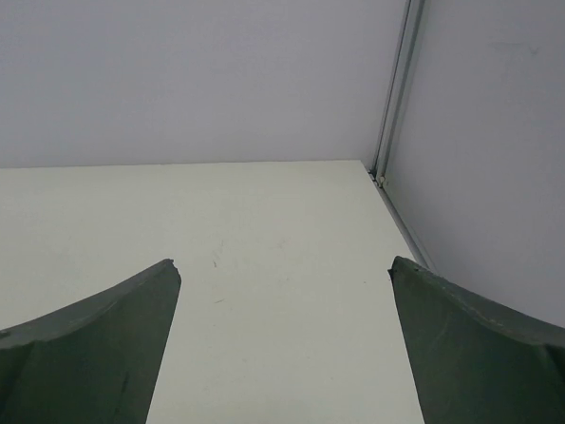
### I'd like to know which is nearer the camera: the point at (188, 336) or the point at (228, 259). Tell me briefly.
The point at (188, 336) is in front.

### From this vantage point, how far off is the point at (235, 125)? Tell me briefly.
That's 707 millimetres.

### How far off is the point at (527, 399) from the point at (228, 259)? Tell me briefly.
That's roughly 478 millimetres.

